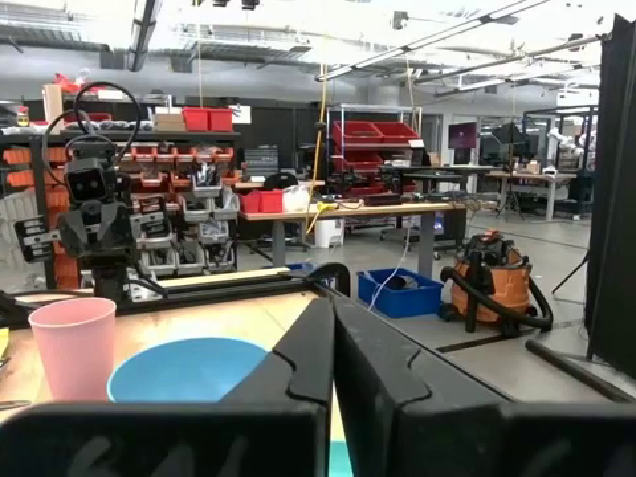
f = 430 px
**Question:** How much distance separates the camera from the point at (94, 27), in m?
**Answer:** 3.56

**Question:** Please compare the point at (178, 171) and the point at (441, 302) and say which is nearer to the camera.
**Answer:** point at (178, 171)

**Question:** Of the point at (563, 198) and the point at (517, 316), which one is farther from the camera?
**Answer:** point at (563, 198)

**Question:** Compute the depth of the point at (216, 278) in camera coordinates. Report lengths in m.
**Answer:** 0.83

